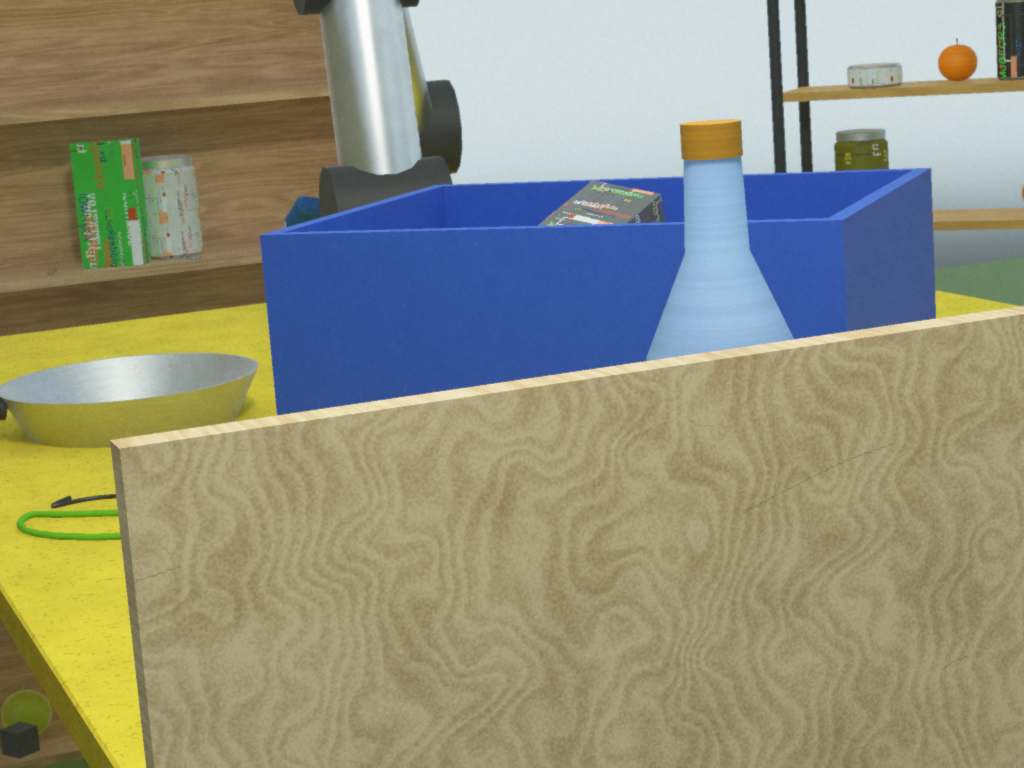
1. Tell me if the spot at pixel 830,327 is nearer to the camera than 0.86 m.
No
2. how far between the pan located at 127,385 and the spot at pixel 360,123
~0.41 m
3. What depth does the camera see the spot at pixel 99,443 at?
~1.82 m
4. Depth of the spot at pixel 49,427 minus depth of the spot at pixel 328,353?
~0.42 m
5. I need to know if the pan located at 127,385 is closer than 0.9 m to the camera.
No
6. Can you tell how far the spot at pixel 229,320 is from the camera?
~2.51 m
